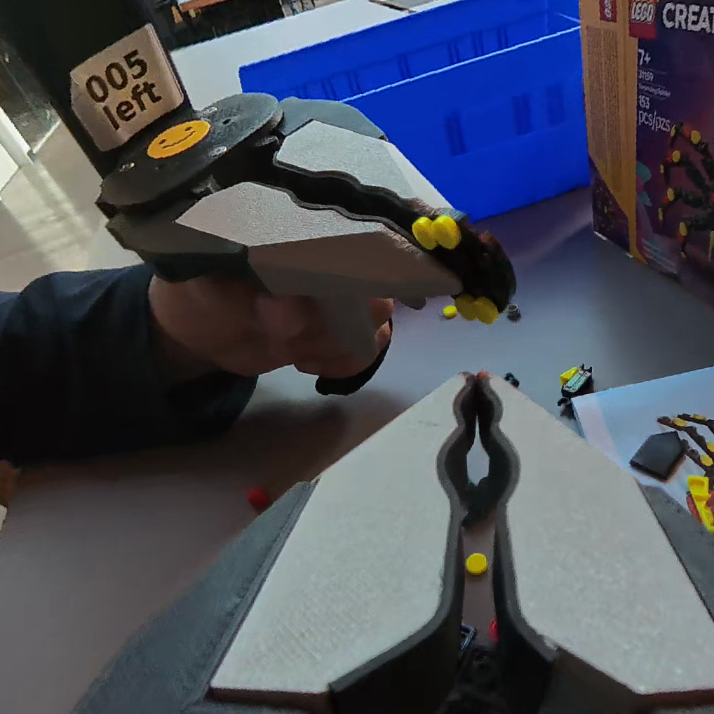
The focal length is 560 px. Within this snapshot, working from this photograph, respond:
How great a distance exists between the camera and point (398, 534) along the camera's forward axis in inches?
3.29

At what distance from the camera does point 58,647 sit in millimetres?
248

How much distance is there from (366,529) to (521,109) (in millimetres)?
359

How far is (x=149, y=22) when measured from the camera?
9.34 inches

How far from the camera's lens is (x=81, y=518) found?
31.0cm

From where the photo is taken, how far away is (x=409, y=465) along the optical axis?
9.9cm

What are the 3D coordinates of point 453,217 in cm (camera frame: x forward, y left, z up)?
(14.4, -2.6, 3.4)

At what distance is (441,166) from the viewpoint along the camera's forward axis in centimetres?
39.3

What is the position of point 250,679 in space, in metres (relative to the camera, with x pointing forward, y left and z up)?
(0.065, 0.012, -0.037)

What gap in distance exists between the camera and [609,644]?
0.197ft

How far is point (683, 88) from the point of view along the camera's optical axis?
23.6cm

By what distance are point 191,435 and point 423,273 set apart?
0.716 feet

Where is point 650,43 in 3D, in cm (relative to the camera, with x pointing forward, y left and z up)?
(24.8, -13.2, 13.9)

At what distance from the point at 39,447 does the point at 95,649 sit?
143 mm

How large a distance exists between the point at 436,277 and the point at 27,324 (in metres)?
0.252

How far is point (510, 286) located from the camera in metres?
0.144
